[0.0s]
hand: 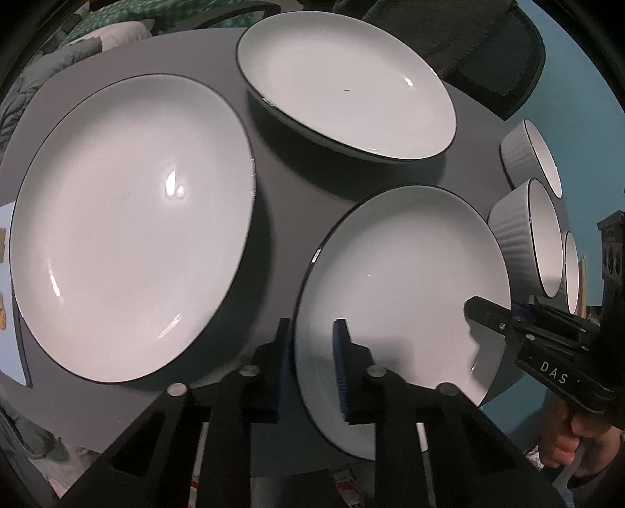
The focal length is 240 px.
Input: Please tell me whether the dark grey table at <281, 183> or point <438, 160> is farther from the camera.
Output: Point <438, 160>.
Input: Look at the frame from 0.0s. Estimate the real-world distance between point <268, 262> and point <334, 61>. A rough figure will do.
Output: 0.17 m.
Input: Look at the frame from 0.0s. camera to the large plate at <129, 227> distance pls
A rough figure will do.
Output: 0.10 m.
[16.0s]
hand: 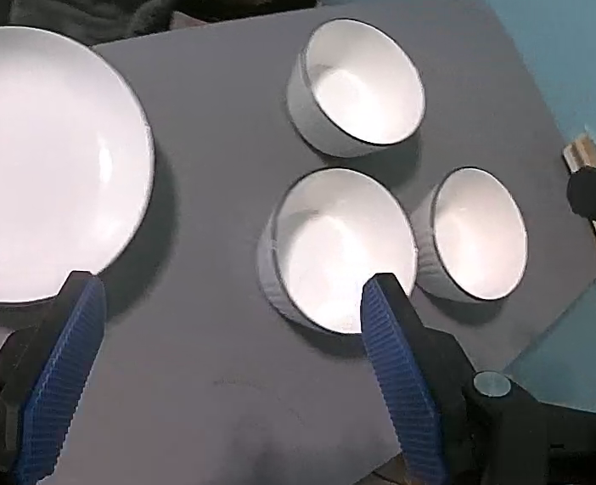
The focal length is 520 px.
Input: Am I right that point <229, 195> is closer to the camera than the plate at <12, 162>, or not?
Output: No.
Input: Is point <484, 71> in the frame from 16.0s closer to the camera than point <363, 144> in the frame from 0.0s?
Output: No.
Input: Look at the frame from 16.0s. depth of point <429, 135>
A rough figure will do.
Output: 0.47 m.
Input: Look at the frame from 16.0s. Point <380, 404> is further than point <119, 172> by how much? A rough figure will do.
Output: 0.07 m.
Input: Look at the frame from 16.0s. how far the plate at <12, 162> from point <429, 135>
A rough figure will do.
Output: 0.36 m.
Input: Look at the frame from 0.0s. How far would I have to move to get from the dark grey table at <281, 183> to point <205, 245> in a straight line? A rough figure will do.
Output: 0.06 m.
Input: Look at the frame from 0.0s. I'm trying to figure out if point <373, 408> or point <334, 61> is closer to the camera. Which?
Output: Point <373, 408>.
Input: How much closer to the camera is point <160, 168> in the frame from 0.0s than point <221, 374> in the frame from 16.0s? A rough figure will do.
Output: 0.23 m.
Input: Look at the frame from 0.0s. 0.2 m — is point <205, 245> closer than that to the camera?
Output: Yes.
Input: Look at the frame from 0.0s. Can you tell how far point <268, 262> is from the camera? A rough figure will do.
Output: 0.13 m.
